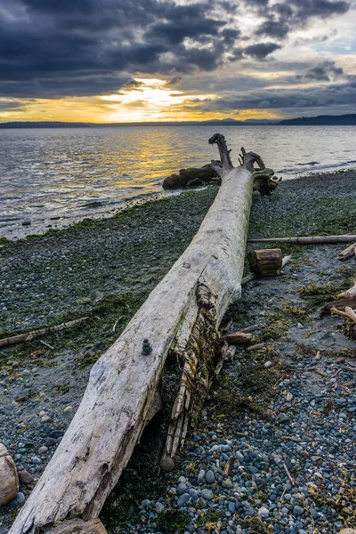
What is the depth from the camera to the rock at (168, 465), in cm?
351.2
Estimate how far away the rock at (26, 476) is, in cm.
362.0
